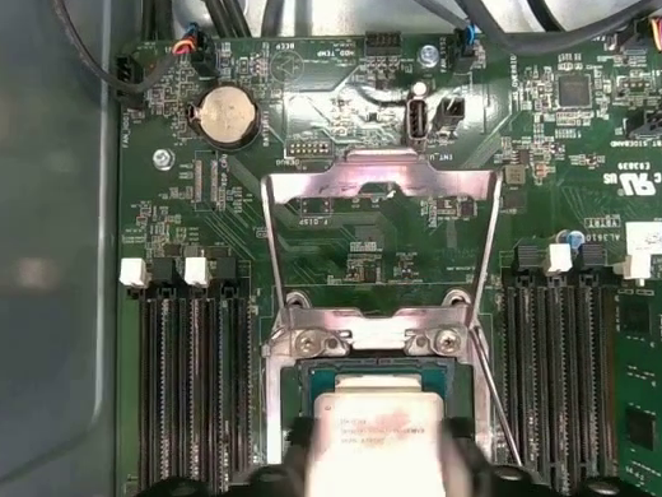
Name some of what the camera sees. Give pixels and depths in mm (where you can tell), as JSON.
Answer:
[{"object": "cpu cover", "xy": [381, 166], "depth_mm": 174}, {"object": "thin wire locking lever", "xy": [492, 380]}, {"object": "coin battery", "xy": [225, 119], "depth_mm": 175}]

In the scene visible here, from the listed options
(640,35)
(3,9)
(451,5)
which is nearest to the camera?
(3,9)

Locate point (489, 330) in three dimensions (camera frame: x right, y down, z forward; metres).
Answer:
(0.054, 0.028, 0.170)

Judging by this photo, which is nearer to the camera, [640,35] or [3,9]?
[3,9]

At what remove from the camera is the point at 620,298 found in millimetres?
158

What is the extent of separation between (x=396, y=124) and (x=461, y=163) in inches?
1.05

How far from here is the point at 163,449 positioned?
6.84 inches

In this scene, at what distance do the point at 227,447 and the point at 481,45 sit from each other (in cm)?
16.6

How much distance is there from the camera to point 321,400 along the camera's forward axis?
0.17m

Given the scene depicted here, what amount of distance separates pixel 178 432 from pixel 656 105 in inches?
7.95

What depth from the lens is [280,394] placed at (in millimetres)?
171

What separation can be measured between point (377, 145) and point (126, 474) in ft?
0.47

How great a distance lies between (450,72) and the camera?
17.7cm

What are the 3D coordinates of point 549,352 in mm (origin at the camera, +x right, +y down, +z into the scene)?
(73, 35, 167)

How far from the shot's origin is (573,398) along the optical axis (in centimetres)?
16.5

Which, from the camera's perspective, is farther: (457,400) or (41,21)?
(457,400)

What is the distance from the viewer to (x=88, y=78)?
0.17 meters

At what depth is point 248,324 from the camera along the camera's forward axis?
0.573ft
